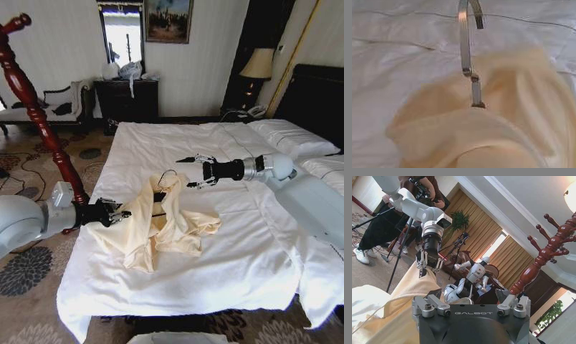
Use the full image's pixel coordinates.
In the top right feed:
**Can you tell if point (518, 41) is more than 0.51m away from the camera? Reply YES or NO.**
YES

**camera to point (564, 11) distance pls**
Somewhere near 1.170m.

**quick q: point (517, 7) farther from cam than point (375, 1)? Reply YES or NO.**
NO

**Point (493, 24) is further than point (562, 64) by how much?**
Point (493, 24) sits 0.237m further back.

